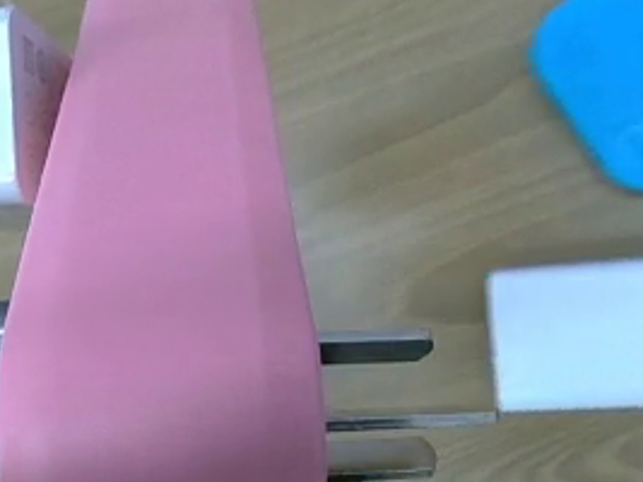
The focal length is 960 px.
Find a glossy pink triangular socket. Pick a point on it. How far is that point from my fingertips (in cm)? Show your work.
Where the fingertips would meet: pixel (185, 448), depth ≈ 14.9 cm
Glossy pink triangular socket: pixel (157, 384), depth ≈ 9.4 cm
Ahead = object depth − fingertip depth = 9.4 − 14.9 = -5.5 cm
Right of the fingertips ≈ -0.1 cm
Down from the fingertips ≈ -1.3 cm
Distance = √(ahead² + right² + down²) = √((-5.5)² + (-0.1)² + (-1.3)²) = 5.7 cm
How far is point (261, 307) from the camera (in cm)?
10.1
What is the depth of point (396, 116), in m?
0.327
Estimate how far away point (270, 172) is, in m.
0.123
